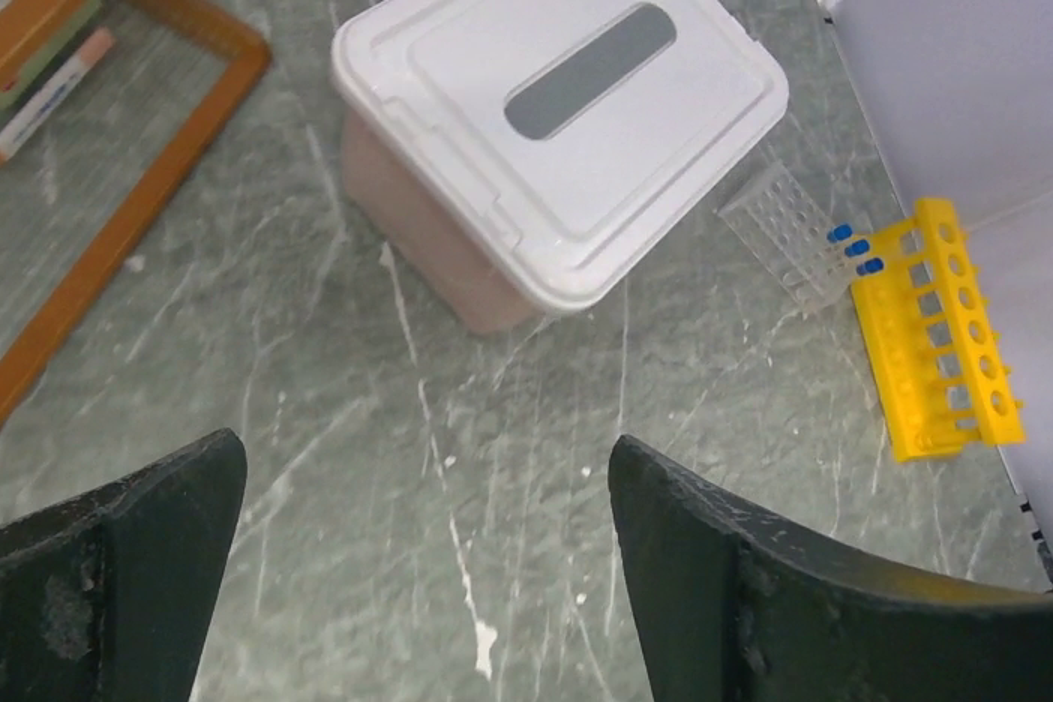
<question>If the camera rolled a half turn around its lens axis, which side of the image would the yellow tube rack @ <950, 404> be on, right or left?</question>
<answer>Left.</answer>
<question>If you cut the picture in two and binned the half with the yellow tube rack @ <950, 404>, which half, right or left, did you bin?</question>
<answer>Right.</answer>
